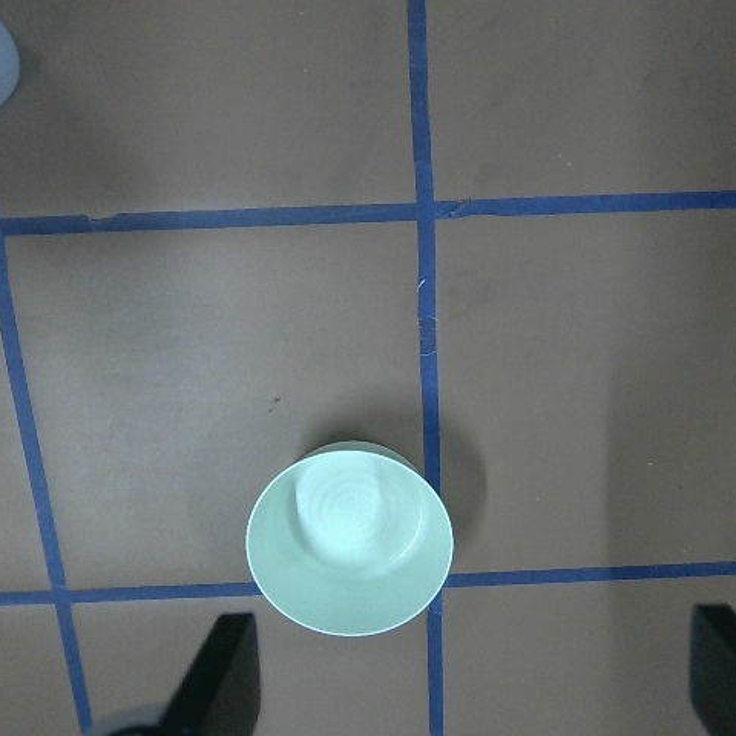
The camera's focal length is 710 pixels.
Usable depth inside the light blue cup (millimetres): 41 millimetres
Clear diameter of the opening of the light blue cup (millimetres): 113 millimetres
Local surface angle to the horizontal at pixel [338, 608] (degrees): 71 degrees
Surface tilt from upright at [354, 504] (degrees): 89 degrees
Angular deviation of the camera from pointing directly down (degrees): 16 degrees
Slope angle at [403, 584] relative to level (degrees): 70 degrees
